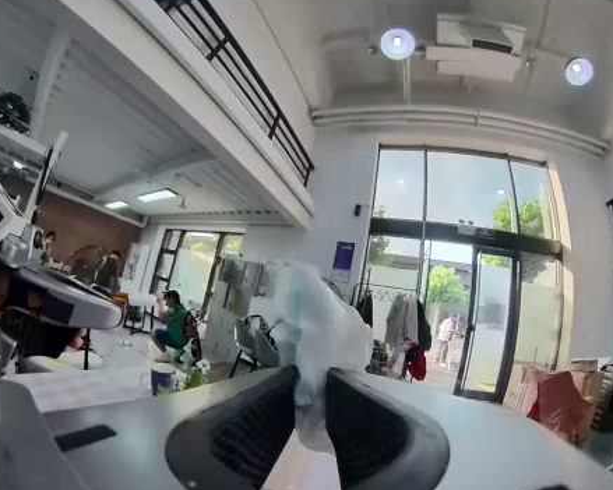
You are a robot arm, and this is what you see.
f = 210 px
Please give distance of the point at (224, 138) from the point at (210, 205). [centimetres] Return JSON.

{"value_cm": 260.2}

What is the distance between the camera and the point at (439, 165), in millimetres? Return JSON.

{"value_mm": 3527}

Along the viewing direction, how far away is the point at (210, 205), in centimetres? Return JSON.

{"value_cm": 419.6}

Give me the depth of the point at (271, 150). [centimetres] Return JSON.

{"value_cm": 243.0}

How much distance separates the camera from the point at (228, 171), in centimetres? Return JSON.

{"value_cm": 273.8}

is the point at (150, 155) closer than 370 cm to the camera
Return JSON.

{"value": true}

